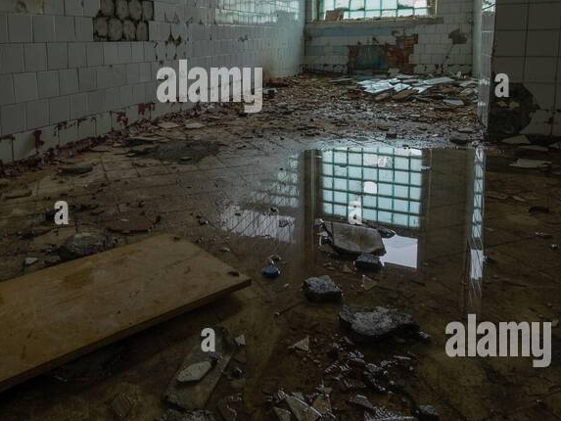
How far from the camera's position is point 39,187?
2.82 m

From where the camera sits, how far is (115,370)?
4.40 ft

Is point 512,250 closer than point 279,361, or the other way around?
point 279,361

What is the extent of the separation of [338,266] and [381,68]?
26.9 ft

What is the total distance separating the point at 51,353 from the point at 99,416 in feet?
0.71

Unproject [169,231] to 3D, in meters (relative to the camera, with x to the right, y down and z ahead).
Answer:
(-0.53, 0.09, 2.26)

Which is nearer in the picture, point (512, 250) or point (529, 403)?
point (529, 403)

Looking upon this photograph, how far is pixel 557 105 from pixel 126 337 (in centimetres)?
374

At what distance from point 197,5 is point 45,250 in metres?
4.01

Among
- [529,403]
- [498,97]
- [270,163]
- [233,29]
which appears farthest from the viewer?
[233,29]

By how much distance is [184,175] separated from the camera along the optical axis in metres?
3.13

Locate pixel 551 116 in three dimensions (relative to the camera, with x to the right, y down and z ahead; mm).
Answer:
(2007, -750, 4003)

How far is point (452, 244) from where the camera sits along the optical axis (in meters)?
2.24

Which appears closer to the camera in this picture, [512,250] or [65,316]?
[65,316]

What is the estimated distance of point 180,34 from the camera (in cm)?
490

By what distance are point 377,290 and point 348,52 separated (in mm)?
8436

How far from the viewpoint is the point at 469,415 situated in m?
1.29

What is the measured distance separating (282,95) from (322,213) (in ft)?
15.2

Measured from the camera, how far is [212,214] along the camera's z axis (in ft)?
8.10

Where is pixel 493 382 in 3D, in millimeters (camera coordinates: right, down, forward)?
(512, 410, 1409)

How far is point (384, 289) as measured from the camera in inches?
72.1

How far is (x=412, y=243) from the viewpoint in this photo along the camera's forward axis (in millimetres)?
2234

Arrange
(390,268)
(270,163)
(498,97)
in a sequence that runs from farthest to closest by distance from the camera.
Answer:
(498,97)
(270,163)
(390,268)
